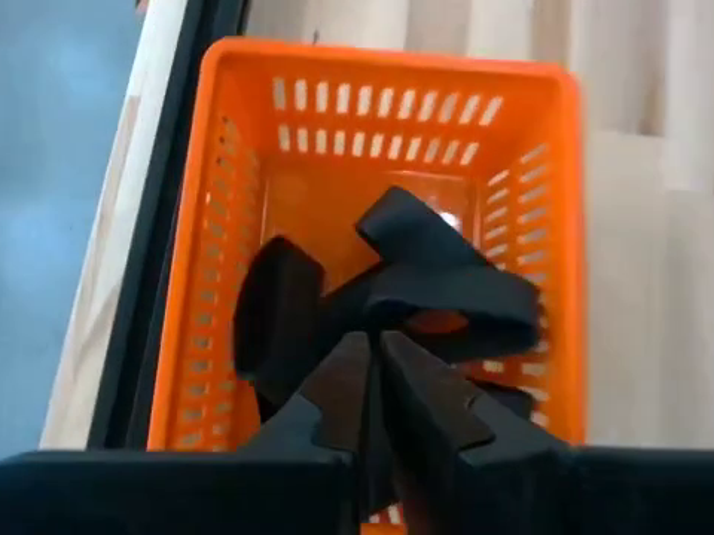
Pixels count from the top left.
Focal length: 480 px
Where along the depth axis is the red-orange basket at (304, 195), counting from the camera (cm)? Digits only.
18.7
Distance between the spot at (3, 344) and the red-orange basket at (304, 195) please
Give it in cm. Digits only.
71.0
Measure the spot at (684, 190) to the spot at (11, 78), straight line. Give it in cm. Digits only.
91.9
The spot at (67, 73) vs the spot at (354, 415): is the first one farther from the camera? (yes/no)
yes
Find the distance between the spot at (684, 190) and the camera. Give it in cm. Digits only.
20.0
